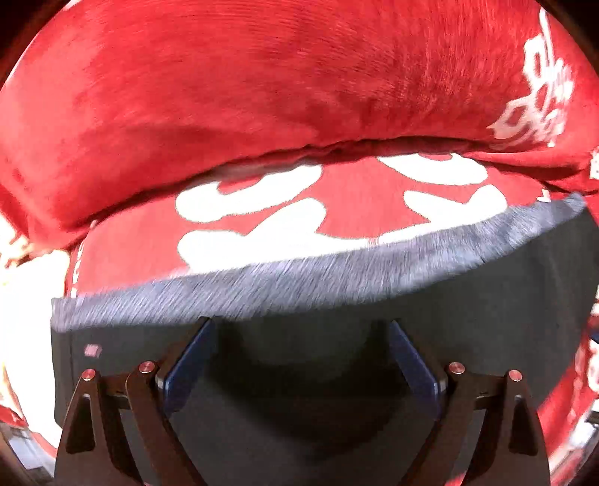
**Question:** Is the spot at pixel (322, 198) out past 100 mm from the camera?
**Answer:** Yes

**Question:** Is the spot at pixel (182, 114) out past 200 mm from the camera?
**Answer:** No

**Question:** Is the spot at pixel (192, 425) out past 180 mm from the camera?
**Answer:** No

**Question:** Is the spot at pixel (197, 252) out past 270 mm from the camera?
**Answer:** No

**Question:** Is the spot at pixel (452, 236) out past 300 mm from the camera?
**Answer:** No

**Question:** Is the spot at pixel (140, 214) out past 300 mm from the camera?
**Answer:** No

